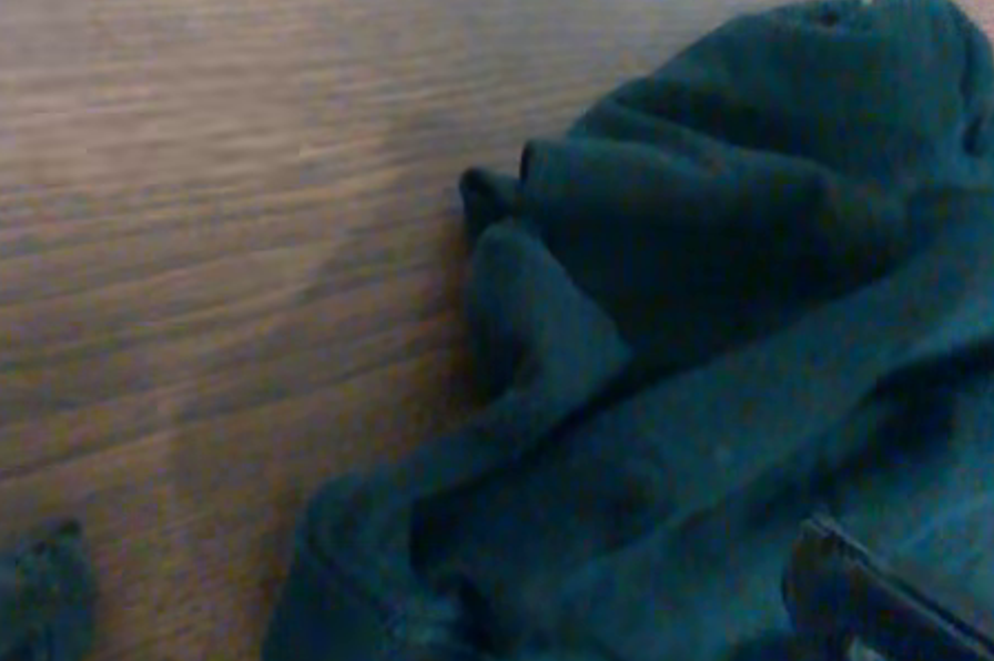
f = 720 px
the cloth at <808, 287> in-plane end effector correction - Right 7.6 cm, up 1.0 cm.
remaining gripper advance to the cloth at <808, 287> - 6.4 cm.
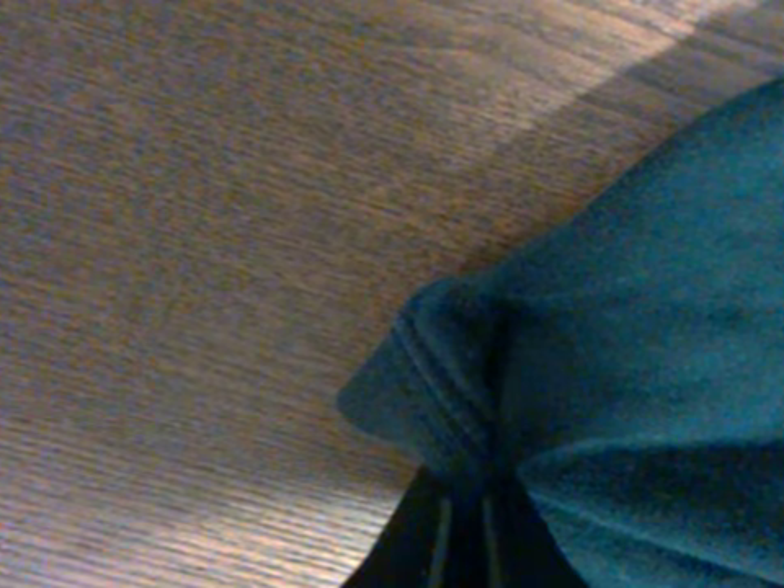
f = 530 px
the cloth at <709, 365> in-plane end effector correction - Right 4.7 cm, up 1.7 cm.
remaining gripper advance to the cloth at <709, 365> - 1.4 cm.
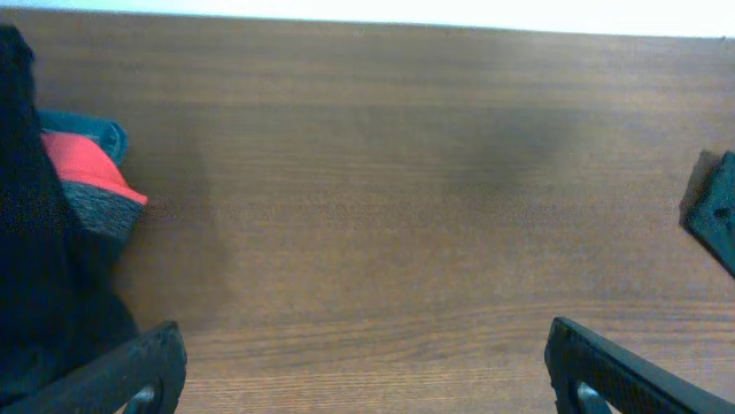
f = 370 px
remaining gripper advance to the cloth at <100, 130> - 26.4 cm.
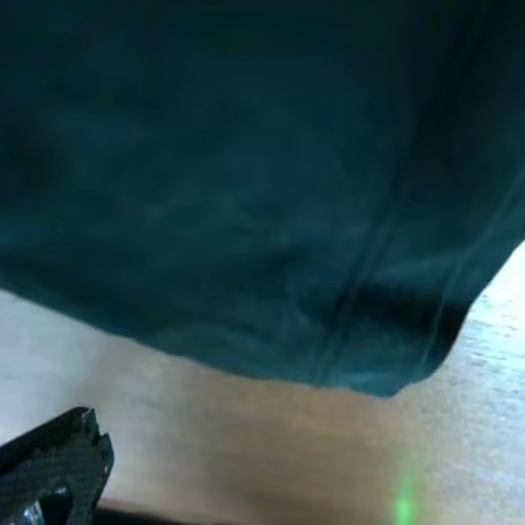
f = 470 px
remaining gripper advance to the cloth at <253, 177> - 4.2 cm.
